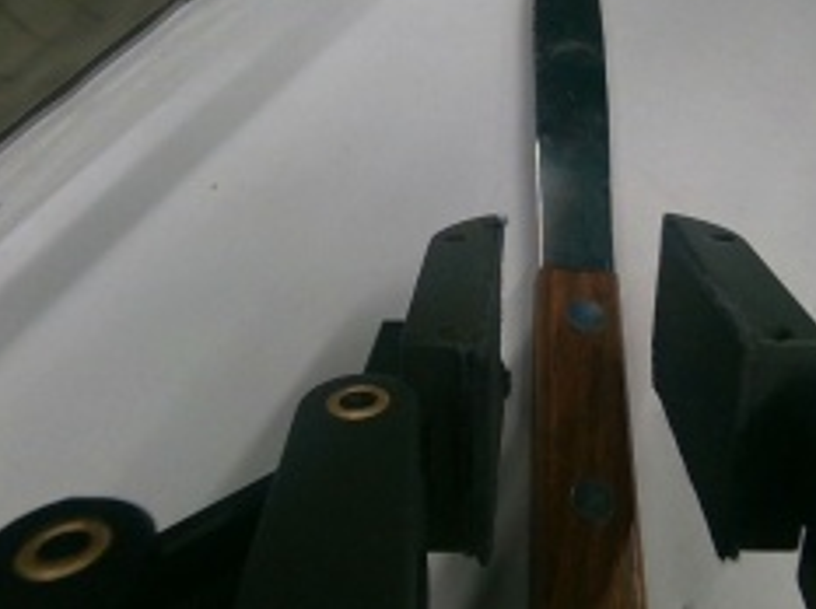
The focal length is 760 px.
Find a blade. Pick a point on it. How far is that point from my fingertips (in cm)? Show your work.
Where the fingertips would meet: at (580, 274), depth ≈ 11.2 cm
Blade: at (565, 12), depth ≈ 15.8 cm
Ahead = object depth - fingertip depth = 15.8 - 11.2 = 4.6 cm
Right of the fingertips ≈ 0.1 cm
Down from the fingertips ≈ -5.2 cm
Distance = sqrt(ahead^2 + right^2 + down^2) = sqrt(4.6^2 + 0.1^2 + (-5.2)^2) = 6.9 cm
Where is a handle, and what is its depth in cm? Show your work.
Location: (586, 519)
Edges: (534, 460), (628, 460)
Span in the image = 628 - 534 = 94 px
Physical span ≈ 1.2 cm
Distance from the camera = focal length * physical span / span in the image = 760 * 1.2 / 94 = 9.7 cm
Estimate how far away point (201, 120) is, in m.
0.139
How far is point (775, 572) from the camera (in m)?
0.106
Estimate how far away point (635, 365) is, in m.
0.109
